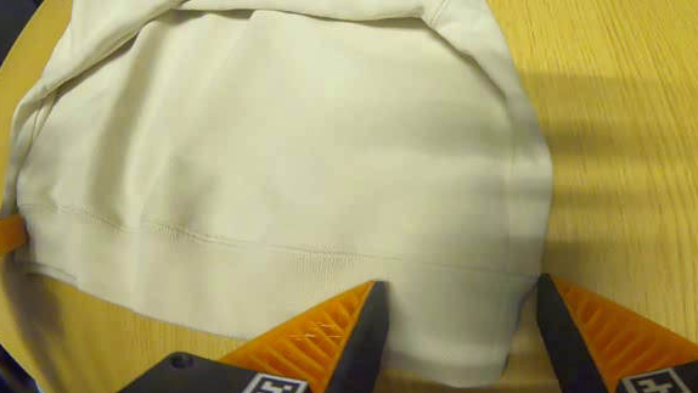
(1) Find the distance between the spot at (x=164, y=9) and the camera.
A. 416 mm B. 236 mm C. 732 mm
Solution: B. 236 mm
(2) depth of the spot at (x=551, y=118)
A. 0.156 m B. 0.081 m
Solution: A. 0.156 m
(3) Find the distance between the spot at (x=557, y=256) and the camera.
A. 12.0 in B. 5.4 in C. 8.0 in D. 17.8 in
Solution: B. 5.4 in
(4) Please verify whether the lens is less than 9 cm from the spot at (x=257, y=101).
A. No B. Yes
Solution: A. No
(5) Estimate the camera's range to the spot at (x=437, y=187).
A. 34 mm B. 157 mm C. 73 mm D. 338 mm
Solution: B. 157 mm
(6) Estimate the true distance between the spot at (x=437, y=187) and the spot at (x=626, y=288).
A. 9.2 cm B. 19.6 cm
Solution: A. 9.2 cm
